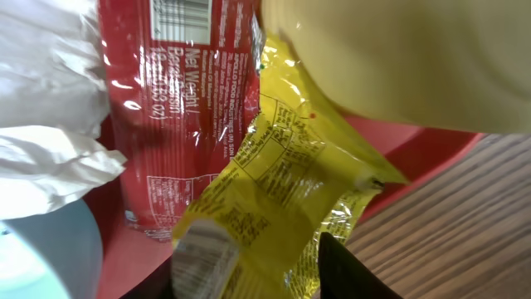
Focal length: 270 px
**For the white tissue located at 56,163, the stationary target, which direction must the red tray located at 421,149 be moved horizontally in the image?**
left

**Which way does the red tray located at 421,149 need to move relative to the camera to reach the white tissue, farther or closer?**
closer

